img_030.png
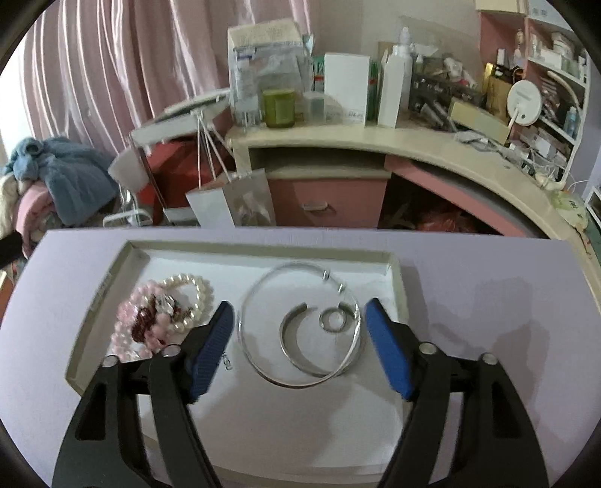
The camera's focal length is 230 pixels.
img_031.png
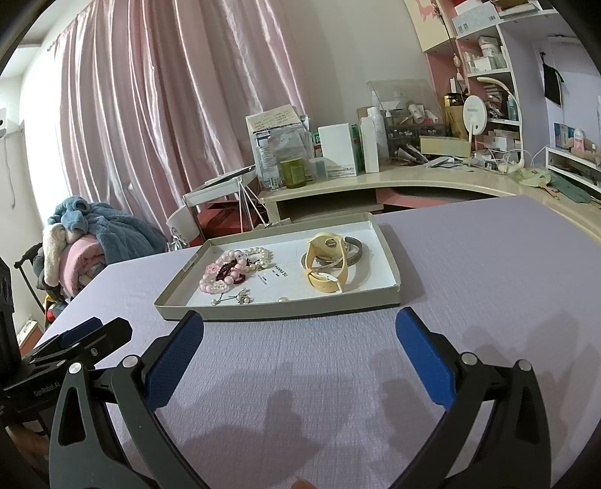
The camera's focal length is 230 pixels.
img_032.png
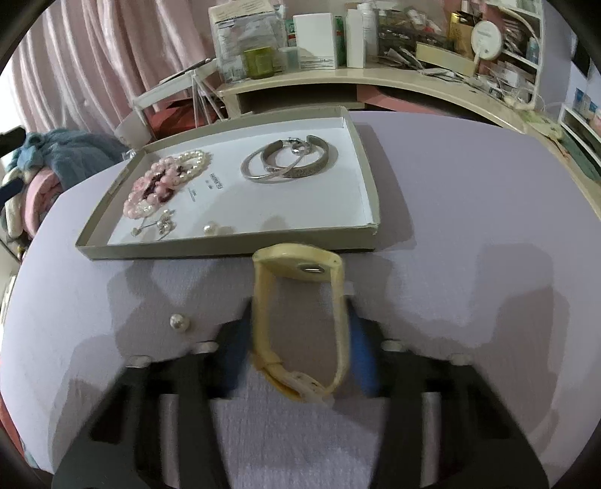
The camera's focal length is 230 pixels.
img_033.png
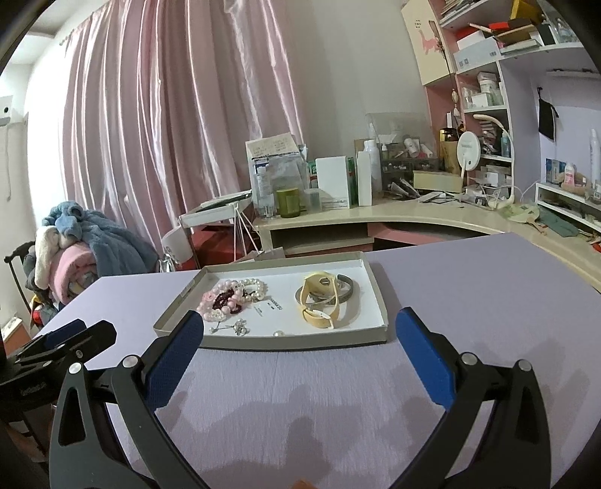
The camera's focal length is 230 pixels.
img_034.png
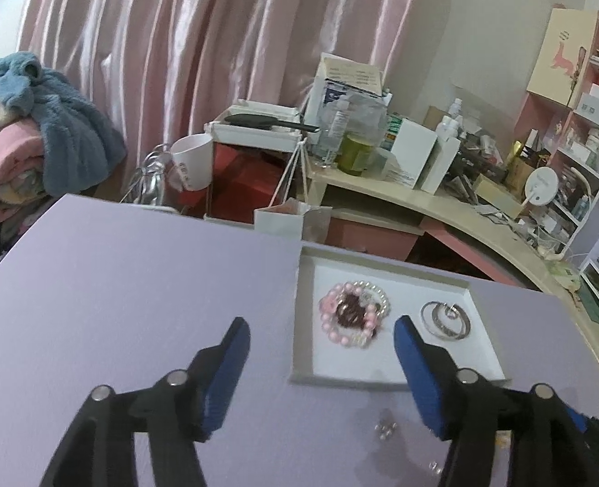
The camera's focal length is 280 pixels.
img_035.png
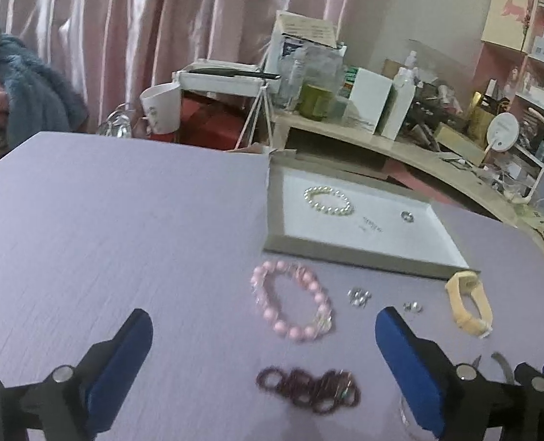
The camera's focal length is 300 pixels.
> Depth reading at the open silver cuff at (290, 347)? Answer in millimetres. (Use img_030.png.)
167
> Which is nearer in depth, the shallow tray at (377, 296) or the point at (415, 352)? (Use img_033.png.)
point at (415, 352)
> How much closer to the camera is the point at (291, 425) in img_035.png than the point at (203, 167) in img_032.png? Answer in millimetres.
71
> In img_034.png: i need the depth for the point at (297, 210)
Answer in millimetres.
695
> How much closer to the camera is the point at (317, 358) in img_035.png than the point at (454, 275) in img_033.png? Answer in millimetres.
91
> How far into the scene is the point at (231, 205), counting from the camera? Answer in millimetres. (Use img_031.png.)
909
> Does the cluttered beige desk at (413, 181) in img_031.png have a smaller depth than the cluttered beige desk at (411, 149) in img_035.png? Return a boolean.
true
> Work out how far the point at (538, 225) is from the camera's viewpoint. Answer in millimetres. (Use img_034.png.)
801
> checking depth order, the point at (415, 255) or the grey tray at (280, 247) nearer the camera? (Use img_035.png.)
grey tray at (280, 247)
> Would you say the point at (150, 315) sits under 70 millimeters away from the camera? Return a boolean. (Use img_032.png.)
false
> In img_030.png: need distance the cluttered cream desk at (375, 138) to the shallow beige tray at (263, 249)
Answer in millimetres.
405
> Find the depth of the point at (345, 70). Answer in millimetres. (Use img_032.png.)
507
